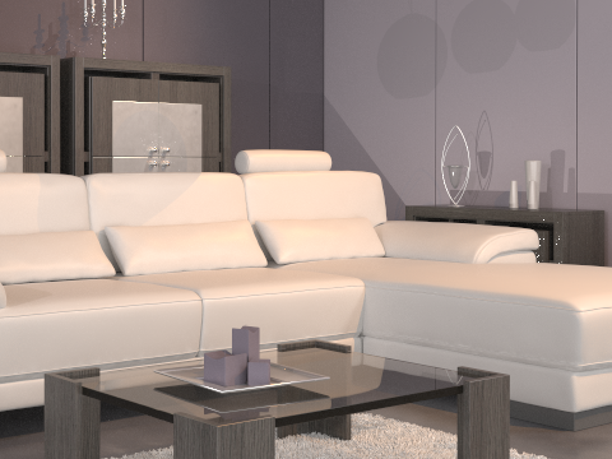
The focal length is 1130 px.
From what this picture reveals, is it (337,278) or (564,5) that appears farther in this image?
(564,5)

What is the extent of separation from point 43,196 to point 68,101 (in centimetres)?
220

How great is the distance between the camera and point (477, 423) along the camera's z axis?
109 inches

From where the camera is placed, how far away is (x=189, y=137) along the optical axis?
255 inches

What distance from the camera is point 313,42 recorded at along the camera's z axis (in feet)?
25.1

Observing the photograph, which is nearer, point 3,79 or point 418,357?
point 418,357

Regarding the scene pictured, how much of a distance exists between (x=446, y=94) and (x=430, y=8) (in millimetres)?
554

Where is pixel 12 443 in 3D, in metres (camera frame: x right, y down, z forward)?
(-0.84, 0.61, 3.20)

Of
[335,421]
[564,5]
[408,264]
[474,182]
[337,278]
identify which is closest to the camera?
[335,421]

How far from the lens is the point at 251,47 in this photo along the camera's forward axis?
728cm

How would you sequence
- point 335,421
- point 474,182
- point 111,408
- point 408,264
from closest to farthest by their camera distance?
point 335,421 → point 111,408 → point 408,264 → point 474,182

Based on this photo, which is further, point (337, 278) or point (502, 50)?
point (502, 50)

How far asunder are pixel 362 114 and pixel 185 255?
3499 millimetres

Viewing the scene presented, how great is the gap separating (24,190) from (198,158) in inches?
105

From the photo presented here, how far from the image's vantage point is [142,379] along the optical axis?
276 cm

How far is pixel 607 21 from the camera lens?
6.08 m

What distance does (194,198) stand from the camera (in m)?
4.37

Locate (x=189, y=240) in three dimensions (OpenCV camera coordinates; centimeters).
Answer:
(-44, 4, 420)

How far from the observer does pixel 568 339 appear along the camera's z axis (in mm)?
3449

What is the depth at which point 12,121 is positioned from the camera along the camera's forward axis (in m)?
5.71

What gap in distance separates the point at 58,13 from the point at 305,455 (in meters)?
3.98

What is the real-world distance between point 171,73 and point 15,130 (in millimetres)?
1070

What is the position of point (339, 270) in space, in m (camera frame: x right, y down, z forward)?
(0.12, 0.15, 4.25)
